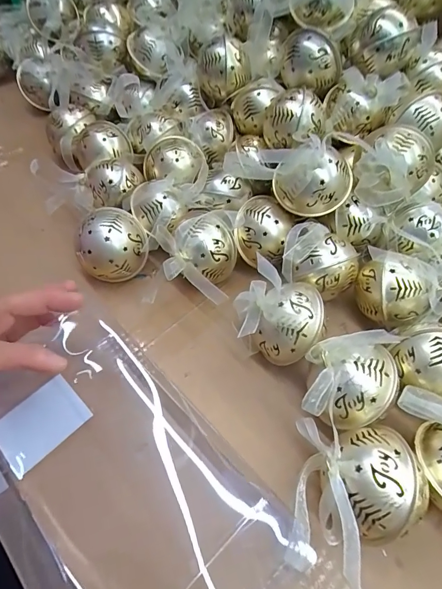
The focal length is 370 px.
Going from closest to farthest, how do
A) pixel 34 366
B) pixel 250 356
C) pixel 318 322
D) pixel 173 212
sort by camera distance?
pixel 34 366
pixel 318 322
pixel 250 356
pixel 173 212

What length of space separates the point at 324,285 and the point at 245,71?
0.24 meters

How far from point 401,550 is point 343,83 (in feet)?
1.18

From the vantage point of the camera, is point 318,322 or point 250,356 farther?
point 250,356

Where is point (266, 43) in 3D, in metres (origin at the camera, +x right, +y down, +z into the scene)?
(0.045, -0.253, 0.374)

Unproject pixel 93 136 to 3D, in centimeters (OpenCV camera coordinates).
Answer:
(-12.2, -15.2, 35.7)

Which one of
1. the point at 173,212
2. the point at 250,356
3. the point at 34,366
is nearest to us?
the point at 34,366

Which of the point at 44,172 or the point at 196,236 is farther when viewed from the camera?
the point at 44,172

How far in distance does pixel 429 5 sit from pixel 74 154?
38.4 centimetres

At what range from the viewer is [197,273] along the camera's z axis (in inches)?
11.53

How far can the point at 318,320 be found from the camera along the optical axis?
24.7 centimetres

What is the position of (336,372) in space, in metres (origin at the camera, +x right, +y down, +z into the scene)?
(0.070, 0.047, 0.224)

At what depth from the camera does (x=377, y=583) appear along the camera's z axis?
20.9 cm

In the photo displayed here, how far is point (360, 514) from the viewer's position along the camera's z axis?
18.9 centimetres

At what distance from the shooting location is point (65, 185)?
13.30 inches

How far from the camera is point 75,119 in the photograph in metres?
0.38

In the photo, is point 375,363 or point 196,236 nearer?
point 375,363

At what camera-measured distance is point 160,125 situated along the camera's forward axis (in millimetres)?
373

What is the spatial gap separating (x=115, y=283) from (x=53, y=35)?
340 millimetres

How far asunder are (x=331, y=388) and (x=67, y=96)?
0.44m

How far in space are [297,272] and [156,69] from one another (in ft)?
0.94

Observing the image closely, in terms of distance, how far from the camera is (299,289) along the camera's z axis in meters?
0.26

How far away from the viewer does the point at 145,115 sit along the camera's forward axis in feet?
1.29
